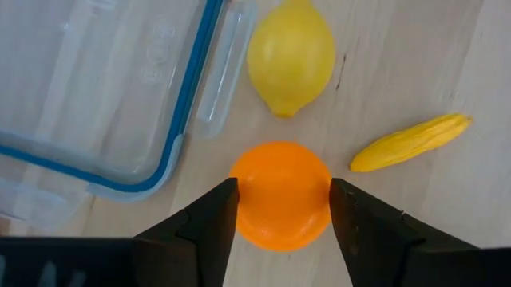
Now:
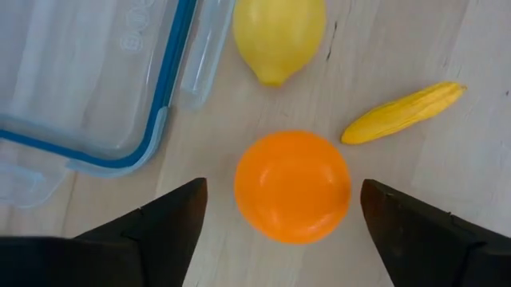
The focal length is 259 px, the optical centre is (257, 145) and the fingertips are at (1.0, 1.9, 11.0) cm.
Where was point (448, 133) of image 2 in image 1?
[455, 162]
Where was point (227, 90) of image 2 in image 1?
[241, 119]
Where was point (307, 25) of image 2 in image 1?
[318, 62]
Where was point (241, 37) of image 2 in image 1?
[254, 71]
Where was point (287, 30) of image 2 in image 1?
[298, 66]
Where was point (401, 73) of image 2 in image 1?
[408, 104]
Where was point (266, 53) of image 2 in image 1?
[278, 87]
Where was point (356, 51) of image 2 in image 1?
[364, 82]
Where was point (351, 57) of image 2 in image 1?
[360, 88]
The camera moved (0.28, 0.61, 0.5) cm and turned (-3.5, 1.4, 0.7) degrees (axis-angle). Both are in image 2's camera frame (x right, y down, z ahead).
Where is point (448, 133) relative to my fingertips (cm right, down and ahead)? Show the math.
Match in image 1: (455, 162)
Lens distortion: small
Corrected for the turn = (455, 162) rotated by (3.5, -1.4, -0.7) degrees = (445, 144)
Disparity in y = 144 − 133 = 11 px
Pixels from centre = 144 − 145 = -1 px
Depth = (focal length × move down − pixels from centre × move ahead) ÷ disparity = (259 × 0.61 − (-1) × 0.5) ÷ 11 = (157.99 − (-0.5)) ÷ 11 = 158.49 ÷ 11 = 14.4 cm
Right of the camera = (x − centre x) × depth ÷ focal length = (448 − 257) × 14.4 ÷ 259 = 10.6 cm
Down from the camera = (y − centre y) × depth ÷ focal length = (133 − 145) × 14.4 ÷ 259 = -0.7 cm
Offset = (right, down, depth) − fingertips = (10.6, -0.7, 14.4) − (1.0, 1.9, 11.0) = (9.6, -2.6, 3.4) cm
Is that point where the fingertips would close? no
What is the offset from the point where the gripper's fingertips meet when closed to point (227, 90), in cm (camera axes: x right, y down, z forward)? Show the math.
Match in image 1: (241, 119)
Lens distortion: small
Corrected for the turn = (241, 119) rotated by (3.5, -1.4, -0.7) degrees = (234, 103)
Disparity in y = 103 − 90 = 13 px
Pixels from centre = 103 − 145 = -42 px
Depth = (focal length × move down − pixels from centre × move ahead) ÷ disparity = (259 × 0.61 − (-42) × 0.5) ÷ 13 = (157.99 − (-21)) ÷ 13 = 178.99 ÷ 13 = 13.8 cm
Right of the camera = (x − centre x) × depth ÷ focal length = (227 − 257) × 13.8 ÷ 259 = -1.6 cm
Down from the camera = (y − centre y) × depth ÷ focal length = (90 − 145) × 13.8 ÷ 259 = -2.9 cm
Offset = (right, down, depth) − fingertips = (-1.6, -2.9, 13.8) − (1.0, 1.9, 11.0) = (-2.6, -4.8, 2.8) cm
Is that point where the fingertips would close? no
